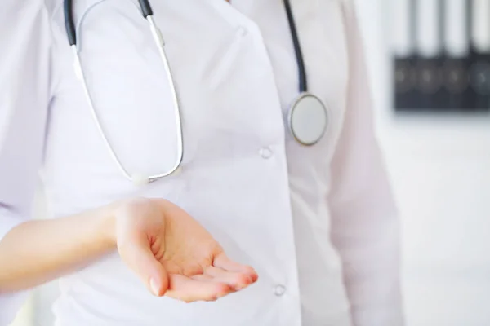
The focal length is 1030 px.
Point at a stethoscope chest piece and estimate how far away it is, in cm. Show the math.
Location: (308, 119)
Edge pixels: (307, 145), (309, 93)
Apparent size = √((309 − 307)² + (145 − 93)²) = 52 px
Actual size ≈ 4.5 cm
Depth = focal length × actual size / apparent size = 1030 × 4.5 / 52 = 89.1 cm
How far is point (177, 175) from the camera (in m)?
0.83
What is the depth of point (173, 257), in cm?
73.8
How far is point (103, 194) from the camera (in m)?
0.83
